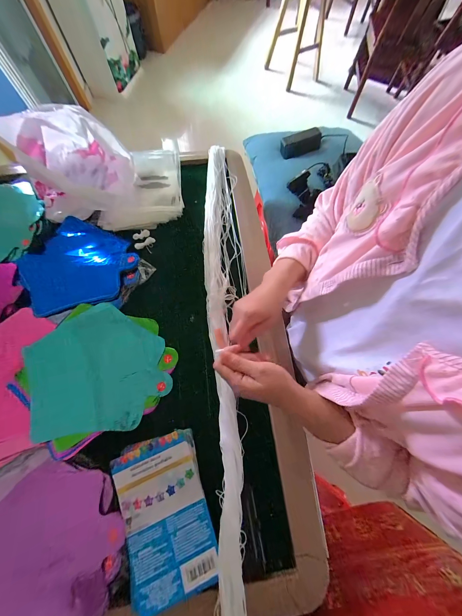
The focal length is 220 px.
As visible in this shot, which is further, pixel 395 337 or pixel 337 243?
pixel 337 243

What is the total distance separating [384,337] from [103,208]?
606 mm

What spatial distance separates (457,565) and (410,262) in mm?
559

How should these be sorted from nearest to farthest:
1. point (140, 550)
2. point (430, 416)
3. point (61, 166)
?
point (430, 416), point (140, 550), point (61, 166)

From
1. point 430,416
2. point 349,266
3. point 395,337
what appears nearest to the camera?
point 430,416

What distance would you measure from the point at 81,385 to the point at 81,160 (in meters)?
0.594

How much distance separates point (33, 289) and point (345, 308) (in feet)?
1.933

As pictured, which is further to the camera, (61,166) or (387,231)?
(61,166)

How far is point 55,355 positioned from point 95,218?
331 millimetres

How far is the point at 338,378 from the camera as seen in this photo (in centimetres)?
28.0

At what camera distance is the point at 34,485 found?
332mm

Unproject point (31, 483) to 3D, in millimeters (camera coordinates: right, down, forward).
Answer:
(-308, 271, 332)

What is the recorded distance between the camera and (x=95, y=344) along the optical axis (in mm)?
403

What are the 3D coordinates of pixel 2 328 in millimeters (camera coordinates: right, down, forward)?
(-438, 38, 413)

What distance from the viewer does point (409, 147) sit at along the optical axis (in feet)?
0.680

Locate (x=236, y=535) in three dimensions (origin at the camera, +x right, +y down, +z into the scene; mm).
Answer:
(8, 315, 299)

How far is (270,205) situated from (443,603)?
2.940 feet

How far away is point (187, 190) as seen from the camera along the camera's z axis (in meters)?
0.556

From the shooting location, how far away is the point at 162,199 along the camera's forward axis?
21.04 inches

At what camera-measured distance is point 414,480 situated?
238 mm

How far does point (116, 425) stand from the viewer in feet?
1.153

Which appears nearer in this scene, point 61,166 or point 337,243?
point 337,243

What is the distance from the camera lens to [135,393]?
380 millimetres
